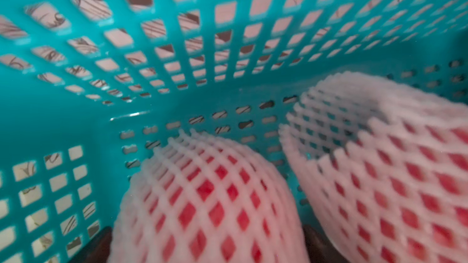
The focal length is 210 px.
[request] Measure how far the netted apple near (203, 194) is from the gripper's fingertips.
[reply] 3.3 cm in a straight line.
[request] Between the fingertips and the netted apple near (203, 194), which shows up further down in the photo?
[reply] In the photo, the fingertips appear further down.
